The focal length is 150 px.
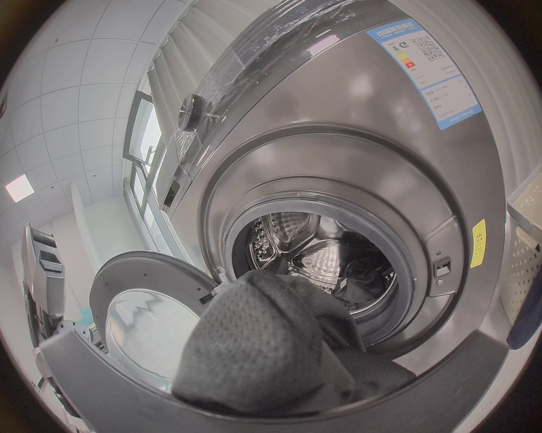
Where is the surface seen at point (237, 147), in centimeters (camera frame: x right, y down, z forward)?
(-4.2, -8.4, 16.9)

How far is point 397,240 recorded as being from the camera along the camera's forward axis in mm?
117

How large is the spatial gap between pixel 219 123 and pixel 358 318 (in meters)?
0.419

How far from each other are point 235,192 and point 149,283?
28.7cm

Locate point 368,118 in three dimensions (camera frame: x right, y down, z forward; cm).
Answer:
(8.3, -8.4, 9.7)

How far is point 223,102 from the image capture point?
0.146 m

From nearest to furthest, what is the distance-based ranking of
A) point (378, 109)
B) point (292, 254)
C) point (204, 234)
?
point (378, 109) < point (204, 234) < point (292, 254)

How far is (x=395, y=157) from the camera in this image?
0.098 metres

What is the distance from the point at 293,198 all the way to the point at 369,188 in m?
0.079

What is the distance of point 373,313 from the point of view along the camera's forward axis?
0.212 meters

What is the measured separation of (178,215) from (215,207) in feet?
0.449

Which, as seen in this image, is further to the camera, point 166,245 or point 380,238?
point 166,245

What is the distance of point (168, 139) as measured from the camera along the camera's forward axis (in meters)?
1.044

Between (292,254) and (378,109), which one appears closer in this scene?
(378,109)

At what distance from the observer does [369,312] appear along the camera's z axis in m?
0.222

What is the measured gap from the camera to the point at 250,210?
0.197 meters

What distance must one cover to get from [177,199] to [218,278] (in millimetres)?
207

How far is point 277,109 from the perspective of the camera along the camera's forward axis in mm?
129

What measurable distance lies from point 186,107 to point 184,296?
14.17 inches

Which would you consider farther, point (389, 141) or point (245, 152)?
point (245, 152)

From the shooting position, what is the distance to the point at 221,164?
19.1 cm

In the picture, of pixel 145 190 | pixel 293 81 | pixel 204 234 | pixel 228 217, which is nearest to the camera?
pixel 293 81

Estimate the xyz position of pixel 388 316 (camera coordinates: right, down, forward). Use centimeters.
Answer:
(18.0, 15.7, 16.0)
